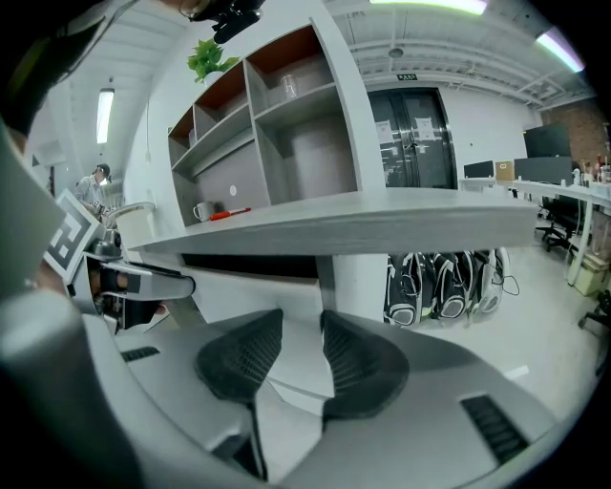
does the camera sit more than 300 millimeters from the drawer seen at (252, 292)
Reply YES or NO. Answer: NO
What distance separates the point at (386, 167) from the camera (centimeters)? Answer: 245.5 centimeters or so.
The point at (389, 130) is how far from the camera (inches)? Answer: That's 84.9 inches.
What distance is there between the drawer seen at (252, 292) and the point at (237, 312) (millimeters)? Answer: 38 millimeters or so.
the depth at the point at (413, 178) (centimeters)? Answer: Roughly 230.9 centimeters from the viewpoint.
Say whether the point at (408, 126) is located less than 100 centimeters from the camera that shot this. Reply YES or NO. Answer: NO
